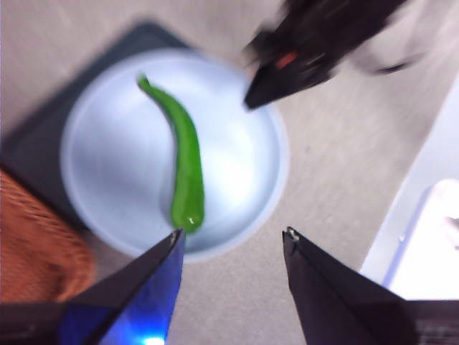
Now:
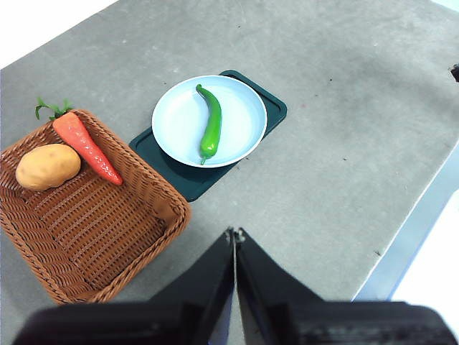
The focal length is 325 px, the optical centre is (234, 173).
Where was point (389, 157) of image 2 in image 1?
[360, 142]
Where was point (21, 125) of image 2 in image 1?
out of view
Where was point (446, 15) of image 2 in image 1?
out of view
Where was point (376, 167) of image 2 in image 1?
[346, 158]
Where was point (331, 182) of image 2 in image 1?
[292, 183]
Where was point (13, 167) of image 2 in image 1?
out of view
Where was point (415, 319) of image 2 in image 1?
on the gripper
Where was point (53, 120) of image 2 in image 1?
out of view
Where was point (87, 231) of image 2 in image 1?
out of view
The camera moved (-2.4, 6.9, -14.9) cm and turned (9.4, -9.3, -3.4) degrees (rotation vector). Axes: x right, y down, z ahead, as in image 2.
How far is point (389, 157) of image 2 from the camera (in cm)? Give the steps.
Same point in image 1: (360, 142)
Lens distortion: small
Without the rotation = (360, 142) rotated by (-9.4, 9.3, 3.4) degrees = (426, 205)
Shift in y = 205 - 157 = 48 px
Pixels from centre = 205 - 173 = 32 px
Depth = (focal length * move down - pixels from centre * move ahead) / shift = (325 * 6.9 - 32 * (-14.9)) / 48 = (2242.5 - (-476.8)) / 48 = 2719.3 / 48 = 56.7 cm
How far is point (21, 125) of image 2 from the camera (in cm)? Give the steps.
Same point in image 1: out of view, so can't triangulate
Depth by eye ≈ 59.8 cm
